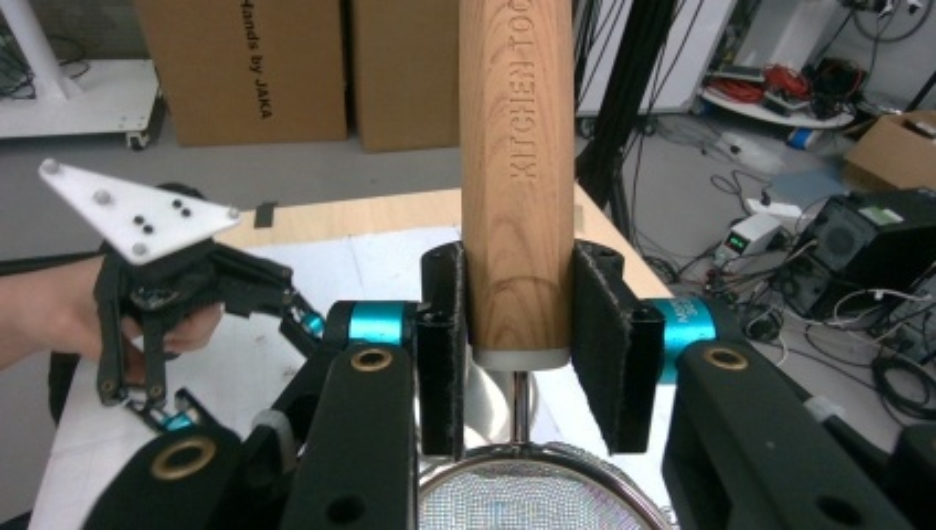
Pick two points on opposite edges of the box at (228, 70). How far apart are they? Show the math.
Real size ≈ 60.5 cm
Opposite edges: (158, 73), (343, 66)
Size in the image = √((343 − 158)² + (73 − 66)²) = 185 px
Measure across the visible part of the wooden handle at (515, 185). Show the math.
Real size ≈ 2.3 cm
Opposite edges: (464, 185), (572, 185)
Size in the image = 572 − 464 = 108 px
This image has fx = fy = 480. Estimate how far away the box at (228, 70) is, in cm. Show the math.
Distance = focal length × real size ÷ size in the image = 480 × 60.5 ÷ 185 = 157.0 cm
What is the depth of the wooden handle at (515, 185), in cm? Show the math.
Distance = focal length × real size ÷ size in the image = 480 × 2.3 ÷ 108 = 10.2 cm
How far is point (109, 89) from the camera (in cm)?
186.0
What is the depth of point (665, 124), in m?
2.569
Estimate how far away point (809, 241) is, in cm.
148.3
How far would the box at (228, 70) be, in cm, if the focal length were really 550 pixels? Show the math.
Distance = focal length × real size ÷ size in the image = 550 × 60.5 ÷ 185 = 179.9 cm
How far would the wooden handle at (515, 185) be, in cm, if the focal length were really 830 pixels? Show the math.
Distance = focal length × real size ÷ size in the image = 830 × 2.3 ÷ 108 = 17.7 cm
